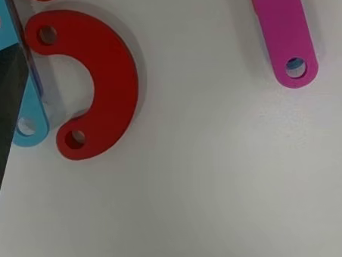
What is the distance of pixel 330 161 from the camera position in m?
0.237

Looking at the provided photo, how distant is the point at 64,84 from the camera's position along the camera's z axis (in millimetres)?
234

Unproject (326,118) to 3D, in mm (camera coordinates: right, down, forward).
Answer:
(74, -5, 231)

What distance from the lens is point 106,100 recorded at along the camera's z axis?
229 millimetres

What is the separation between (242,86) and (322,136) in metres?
0.046

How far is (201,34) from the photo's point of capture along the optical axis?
0.224 metres

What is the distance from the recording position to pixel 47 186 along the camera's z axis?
0.814 ft

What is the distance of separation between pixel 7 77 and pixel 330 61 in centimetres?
16.1

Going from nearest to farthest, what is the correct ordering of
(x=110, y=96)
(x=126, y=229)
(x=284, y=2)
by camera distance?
(x=284, y=2) → (x=110, y=96) → (x=126, y=229)

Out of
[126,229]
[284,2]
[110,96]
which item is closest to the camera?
[284,2]

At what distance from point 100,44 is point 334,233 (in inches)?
5.80

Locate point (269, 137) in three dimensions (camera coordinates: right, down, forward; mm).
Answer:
(48, 4, 235)

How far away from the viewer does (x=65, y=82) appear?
234 mm

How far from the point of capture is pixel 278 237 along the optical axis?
0.249m

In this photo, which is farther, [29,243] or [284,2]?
[29,243]

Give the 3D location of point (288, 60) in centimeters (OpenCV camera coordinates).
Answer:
(5.3, -3.0, 21.5)

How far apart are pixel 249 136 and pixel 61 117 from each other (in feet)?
0.299

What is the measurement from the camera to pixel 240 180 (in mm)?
242

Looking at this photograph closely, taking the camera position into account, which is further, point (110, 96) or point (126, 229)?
point (126, 229)

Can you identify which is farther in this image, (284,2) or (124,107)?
(124,107)

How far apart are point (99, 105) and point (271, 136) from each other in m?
0.083

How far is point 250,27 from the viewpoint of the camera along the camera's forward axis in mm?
222
